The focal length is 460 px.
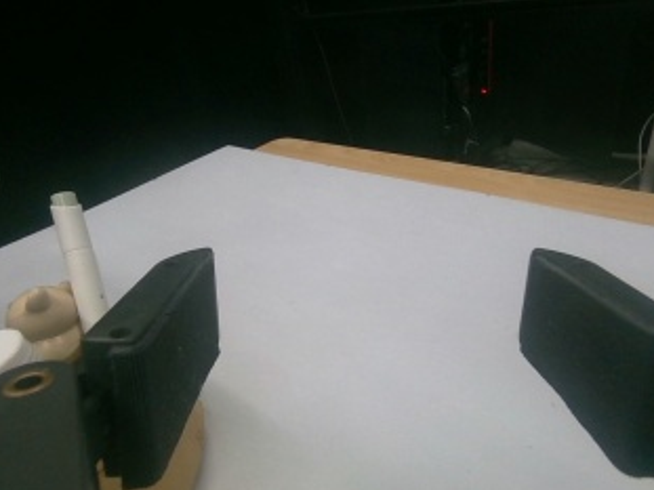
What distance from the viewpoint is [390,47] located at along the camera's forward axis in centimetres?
142.9

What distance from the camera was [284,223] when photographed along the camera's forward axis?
44.1 cm

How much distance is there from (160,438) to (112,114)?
118.5cm

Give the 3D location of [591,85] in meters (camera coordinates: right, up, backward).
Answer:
(0.962, 0.581, -1.665)

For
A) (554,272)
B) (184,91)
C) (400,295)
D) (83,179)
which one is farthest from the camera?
(184,91)

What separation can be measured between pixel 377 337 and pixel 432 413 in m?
0.065

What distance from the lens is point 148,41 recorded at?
112.3cm

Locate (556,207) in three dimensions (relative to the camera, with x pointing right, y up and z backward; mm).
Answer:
(211, 35, -422)

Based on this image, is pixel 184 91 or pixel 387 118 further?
pixel 387 118

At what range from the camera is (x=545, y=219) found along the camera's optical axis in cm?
37.8

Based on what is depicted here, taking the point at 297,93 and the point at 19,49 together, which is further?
the point at 297,93

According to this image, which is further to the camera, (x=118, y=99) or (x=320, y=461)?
(x=118, y=99)

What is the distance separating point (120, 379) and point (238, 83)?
4.652 feet

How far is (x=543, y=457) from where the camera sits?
20.6 cm

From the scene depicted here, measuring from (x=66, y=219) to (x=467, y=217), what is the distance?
0.311 meters

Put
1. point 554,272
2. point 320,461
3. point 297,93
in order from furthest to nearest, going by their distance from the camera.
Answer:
point 297,93
point 320,461
point 554,272

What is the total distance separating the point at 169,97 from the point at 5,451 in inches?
50.52

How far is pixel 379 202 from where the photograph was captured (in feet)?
1.475

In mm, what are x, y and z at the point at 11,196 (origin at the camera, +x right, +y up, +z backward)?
(-670, 103, -957)

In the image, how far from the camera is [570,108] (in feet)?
5.833

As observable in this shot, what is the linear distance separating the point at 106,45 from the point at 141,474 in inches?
47.26

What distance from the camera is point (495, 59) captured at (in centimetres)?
200.8

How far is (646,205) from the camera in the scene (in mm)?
406
